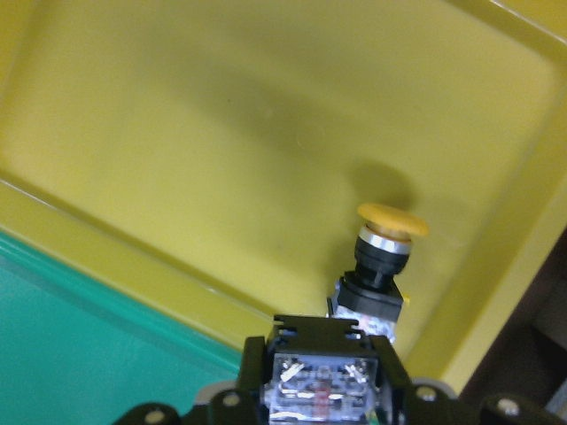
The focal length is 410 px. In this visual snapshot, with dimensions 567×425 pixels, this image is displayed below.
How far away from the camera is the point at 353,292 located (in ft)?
0.727

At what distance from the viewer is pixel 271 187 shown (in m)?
0.236

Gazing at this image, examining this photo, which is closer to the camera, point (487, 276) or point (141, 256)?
point (487, 276)

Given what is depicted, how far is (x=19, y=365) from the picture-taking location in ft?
0.857

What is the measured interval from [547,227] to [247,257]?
0.530 ft

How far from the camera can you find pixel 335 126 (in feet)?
0.751

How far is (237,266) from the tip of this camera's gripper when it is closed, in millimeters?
98

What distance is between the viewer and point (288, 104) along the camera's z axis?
0.228m

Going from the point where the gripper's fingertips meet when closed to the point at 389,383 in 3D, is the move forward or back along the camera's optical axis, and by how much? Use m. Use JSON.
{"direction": "back", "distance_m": 0.043}

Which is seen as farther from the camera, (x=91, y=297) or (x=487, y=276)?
(x=91, y=297)

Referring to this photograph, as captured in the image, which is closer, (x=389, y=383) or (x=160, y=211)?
(x=389, y=383)

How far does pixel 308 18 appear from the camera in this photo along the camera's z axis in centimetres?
22.0

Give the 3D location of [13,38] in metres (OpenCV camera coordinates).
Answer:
(-0.151, -0.094, 0.223)

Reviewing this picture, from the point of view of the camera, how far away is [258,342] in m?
0.143

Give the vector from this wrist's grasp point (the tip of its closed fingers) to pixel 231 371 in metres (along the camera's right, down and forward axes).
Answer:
(-0.045, 0.038, 0.088)

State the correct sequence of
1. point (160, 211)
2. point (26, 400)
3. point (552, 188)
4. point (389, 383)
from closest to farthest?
1. point (389, 383)
2. point (552, 188)
3. point (160, 211)
4. point (26, 400)

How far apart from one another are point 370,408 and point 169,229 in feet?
0.531

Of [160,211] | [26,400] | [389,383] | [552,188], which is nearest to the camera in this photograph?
[389,383]

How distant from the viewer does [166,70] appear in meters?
0.227

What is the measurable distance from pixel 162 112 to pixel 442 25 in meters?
0.160

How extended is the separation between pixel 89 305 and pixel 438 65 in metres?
0.246

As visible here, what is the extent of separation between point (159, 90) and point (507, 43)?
0.627 ft

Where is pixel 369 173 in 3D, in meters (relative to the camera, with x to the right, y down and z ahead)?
(0.046, -0.021, 0.233)

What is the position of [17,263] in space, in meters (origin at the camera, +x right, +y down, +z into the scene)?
(-0.163, 0.032, 0.246)

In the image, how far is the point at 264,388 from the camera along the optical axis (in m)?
0.121

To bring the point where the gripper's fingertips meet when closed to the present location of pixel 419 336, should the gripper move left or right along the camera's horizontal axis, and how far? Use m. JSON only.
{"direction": "right", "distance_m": 0.068}

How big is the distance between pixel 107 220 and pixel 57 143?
2.04 inches
